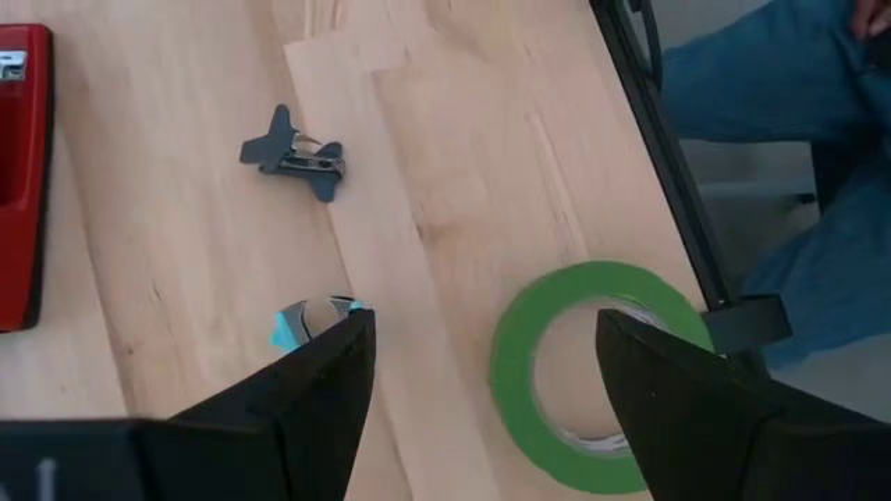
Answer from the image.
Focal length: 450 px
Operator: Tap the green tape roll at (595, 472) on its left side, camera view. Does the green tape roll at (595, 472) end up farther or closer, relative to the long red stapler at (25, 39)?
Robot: Farther
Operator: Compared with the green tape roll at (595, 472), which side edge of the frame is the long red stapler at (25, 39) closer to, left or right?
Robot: Left
